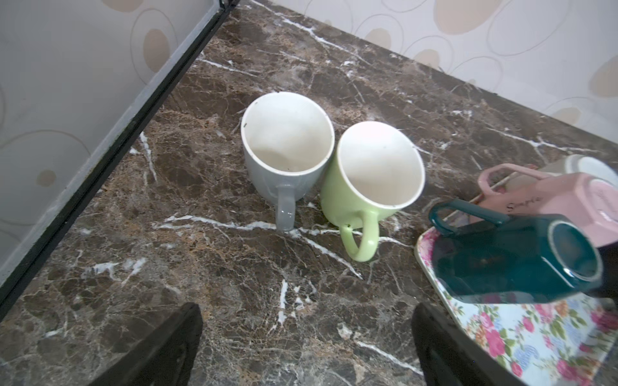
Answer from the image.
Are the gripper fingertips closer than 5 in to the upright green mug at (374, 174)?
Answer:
No.
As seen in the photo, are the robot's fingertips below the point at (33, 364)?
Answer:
No.
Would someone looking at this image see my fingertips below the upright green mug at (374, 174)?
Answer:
Yes.
